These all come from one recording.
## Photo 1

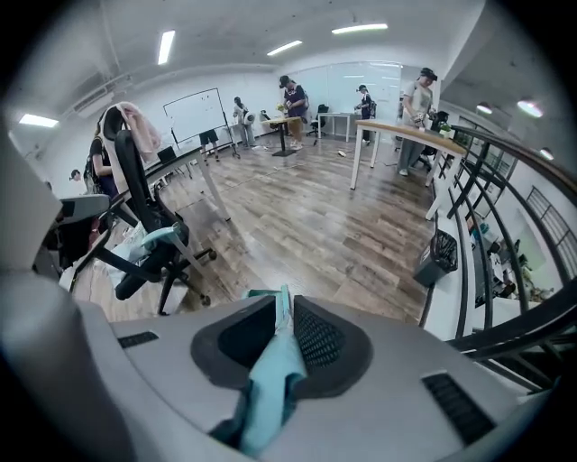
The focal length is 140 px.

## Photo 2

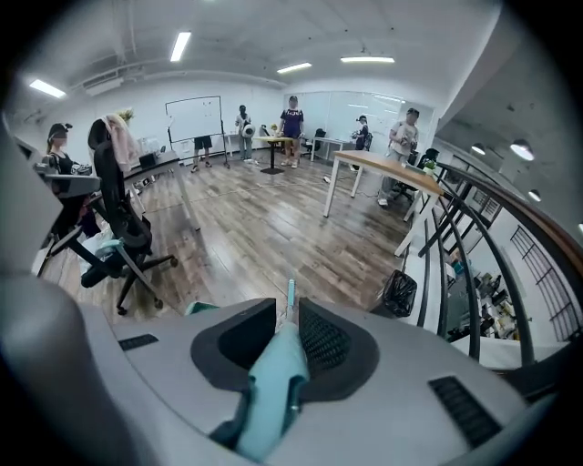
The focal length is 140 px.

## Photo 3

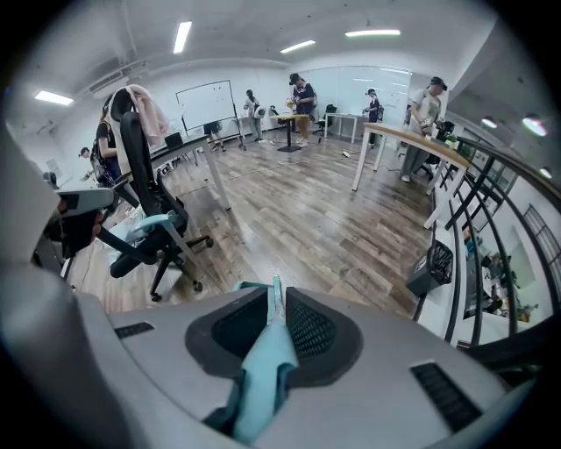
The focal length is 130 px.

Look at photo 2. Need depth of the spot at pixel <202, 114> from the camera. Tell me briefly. Depth: 218.8 centimeters.
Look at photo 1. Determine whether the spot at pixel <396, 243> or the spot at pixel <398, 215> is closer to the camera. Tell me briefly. It's the spot at pixel <396, 243>.
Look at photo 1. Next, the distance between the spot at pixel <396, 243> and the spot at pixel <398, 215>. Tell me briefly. Around 39.0 centimeters, point to point.
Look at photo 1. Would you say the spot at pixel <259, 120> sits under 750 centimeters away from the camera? yes
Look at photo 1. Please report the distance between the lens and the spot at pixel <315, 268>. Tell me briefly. I'd estimate 90.9 centimeters.
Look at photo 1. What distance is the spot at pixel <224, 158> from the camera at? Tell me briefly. About 331.0 centimeters from the camera.
